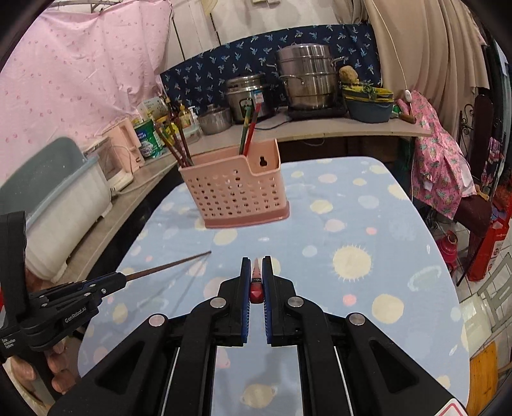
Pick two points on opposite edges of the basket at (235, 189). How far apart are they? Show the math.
Physical span ≈ 16.1 cm
Edges: (226, 147), (241, 226)
Span in pixels = √((241 − 226)² + (226 − 147)²) = 80 px
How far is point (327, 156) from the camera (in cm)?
81.7
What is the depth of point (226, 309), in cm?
7.3
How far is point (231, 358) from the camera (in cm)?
20.7
